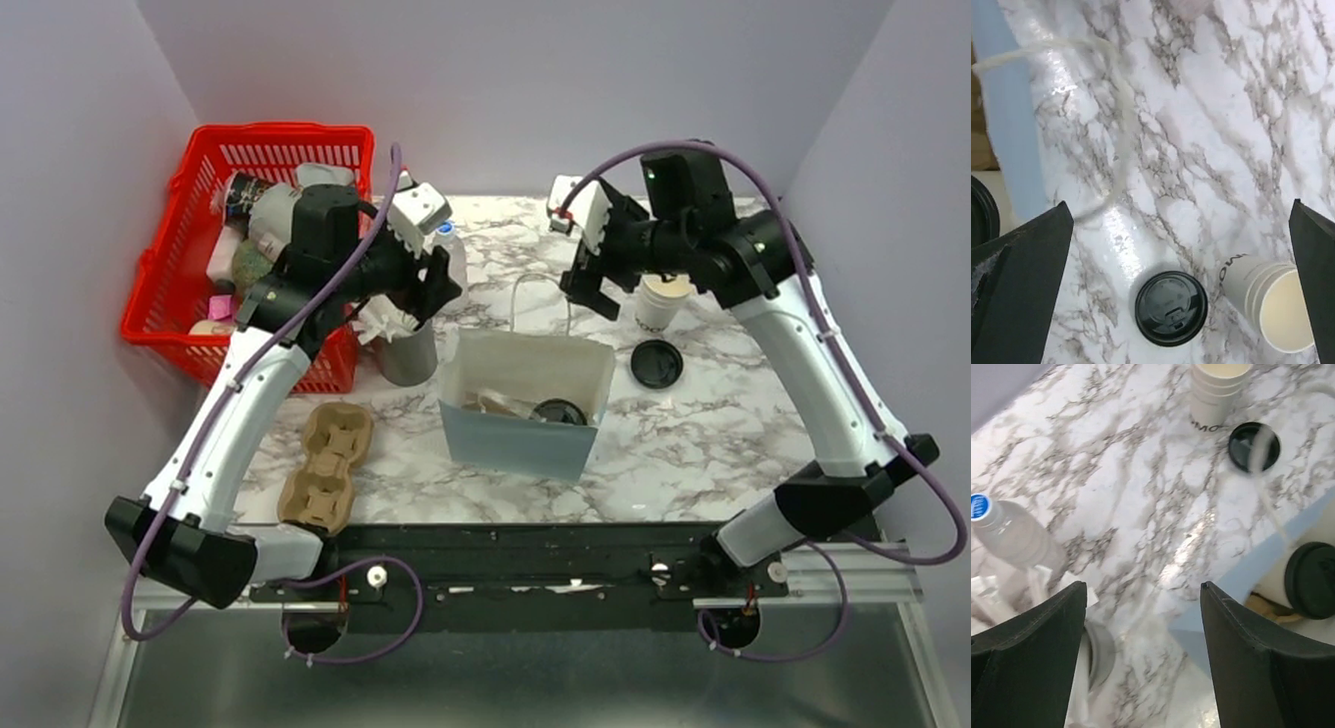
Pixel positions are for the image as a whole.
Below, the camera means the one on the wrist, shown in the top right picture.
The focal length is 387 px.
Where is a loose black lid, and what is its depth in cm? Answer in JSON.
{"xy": [1170, 307], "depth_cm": 48.9}
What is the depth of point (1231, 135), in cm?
52.9
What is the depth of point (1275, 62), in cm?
55.3
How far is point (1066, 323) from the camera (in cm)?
45.5
